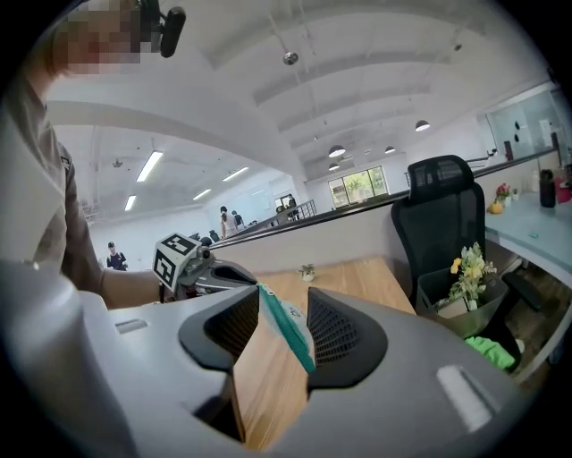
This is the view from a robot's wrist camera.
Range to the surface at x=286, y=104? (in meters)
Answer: roughly 2.863 m
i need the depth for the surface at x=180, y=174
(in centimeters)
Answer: roughly 407.3 cm
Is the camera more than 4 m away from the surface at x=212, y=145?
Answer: no
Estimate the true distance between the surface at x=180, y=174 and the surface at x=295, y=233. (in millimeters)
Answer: roughly 5451 mm
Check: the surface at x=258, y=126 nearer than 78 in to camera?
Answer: no
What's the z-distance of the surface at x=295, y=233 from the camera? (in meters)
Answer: roughly 0.763 m
